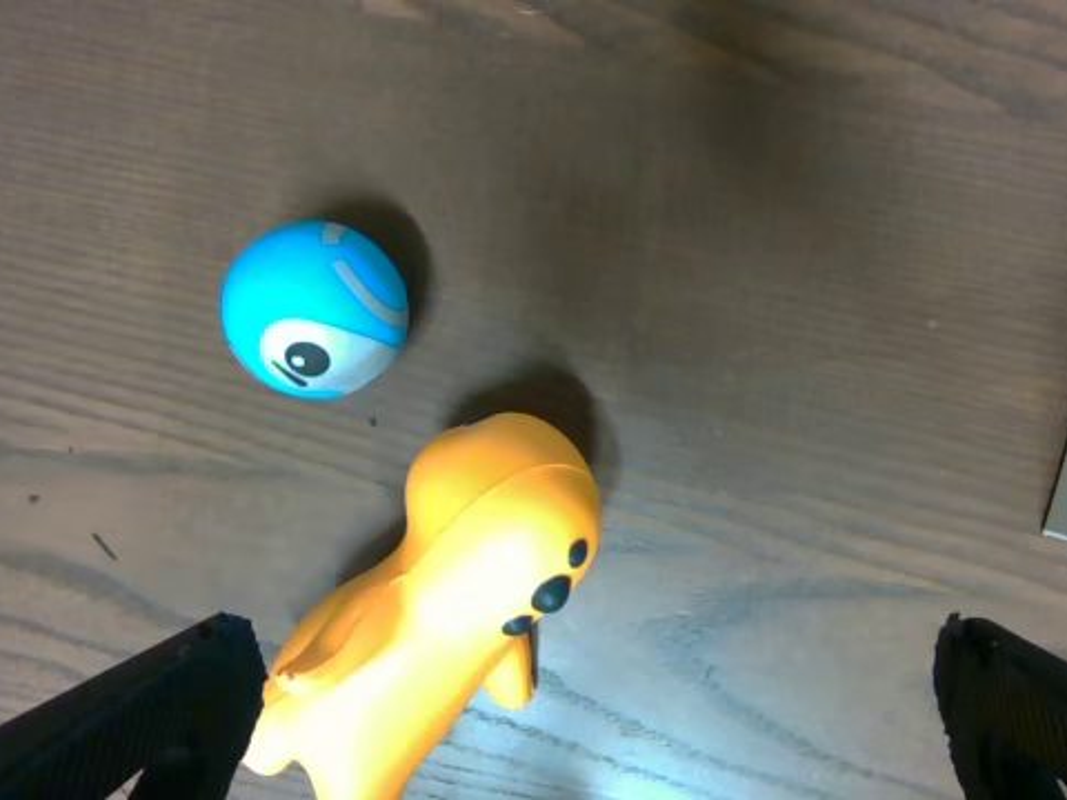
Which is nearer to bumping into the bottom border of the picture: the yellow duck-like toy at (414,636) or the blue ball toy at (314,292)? the yellow duck-like toy
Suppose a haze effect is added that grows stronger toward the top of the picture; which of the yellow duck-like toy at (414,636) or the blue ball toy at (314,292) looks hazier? the blue ball toy
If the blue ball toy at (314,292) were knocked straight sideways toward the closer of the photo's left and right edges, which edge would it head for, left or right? left
